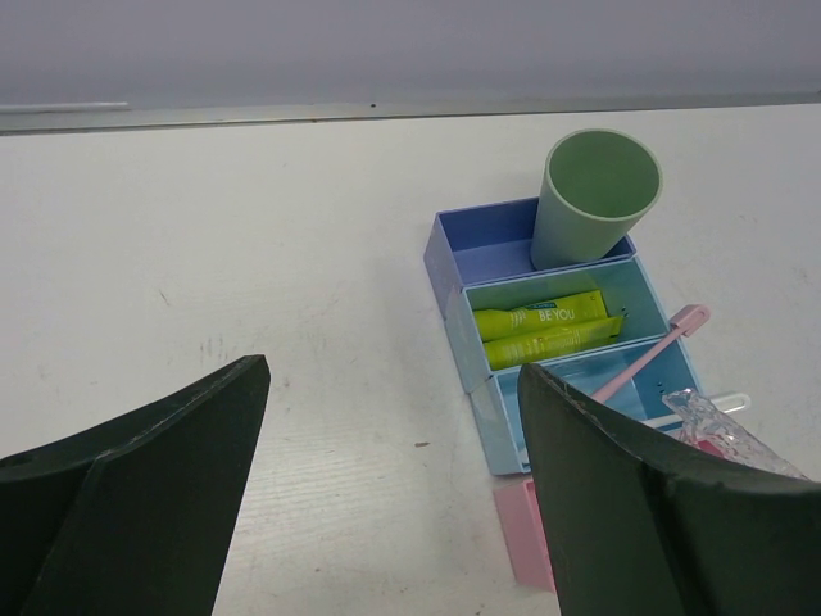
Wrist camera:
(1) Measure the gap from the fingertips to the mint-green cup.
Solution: 352 mm
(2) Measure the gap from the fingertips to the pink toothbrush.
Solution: 349 mm
